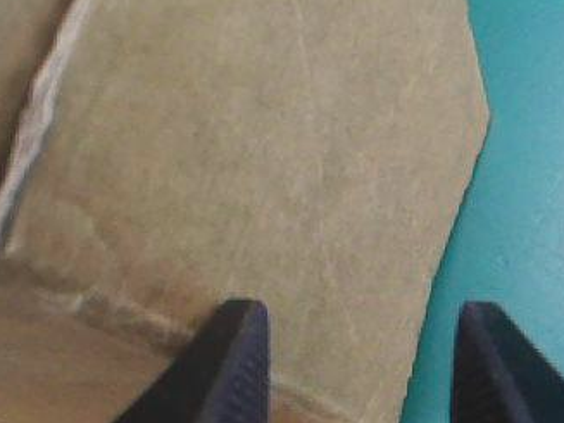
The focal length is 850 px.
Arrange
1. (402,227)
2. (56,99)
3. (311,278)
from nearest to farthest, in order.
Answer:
(56,99) → (311,278) → (402,227)

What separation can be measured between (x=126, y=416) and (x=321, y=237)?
7.2cm

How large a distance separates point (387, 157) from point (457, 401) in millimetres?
73

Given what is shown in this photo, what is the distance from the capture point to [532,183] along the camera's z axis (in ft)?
0.792

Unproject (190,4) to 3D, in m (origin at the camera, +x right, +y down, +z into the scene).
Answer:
(-0.011, -0.025, 0.101)

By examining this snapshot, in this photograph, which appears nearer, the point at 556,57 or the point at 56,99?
the point at 56,99

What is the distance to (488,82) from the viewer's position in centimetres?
25.4

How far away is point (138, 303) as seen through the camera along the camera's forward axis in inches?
4.27

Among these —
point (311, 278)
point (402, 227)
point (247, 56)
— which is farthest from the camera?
point (402, 227)

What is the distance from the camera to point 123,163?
9.8 centimetres

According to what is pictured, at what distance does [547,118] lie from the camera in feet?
0.800

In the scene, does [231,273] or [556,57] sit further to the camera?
[556,57]

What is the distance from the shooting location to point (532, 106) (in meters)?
0.246

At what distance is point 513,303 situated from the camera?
0.238 m

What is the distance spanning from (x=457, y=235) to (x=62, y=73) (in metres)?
0.179

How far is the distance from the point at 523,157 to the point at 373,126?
0.309ft

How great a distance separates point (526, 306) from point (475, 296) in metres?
0.015

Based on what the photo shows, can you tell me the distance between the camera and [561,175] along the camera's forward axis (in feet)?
0.783

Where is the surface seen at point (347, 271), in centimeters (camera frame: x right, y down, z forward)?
(1.3, 1.2, 17.3)

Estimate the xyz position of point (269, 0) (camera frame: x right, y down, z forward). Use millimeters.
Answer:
(-2, -29, 117)

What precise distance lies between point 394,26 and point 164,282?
0.076 m

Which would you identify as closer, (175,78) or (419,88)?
(175,78)

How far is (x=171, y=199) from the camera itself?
4.28 inches
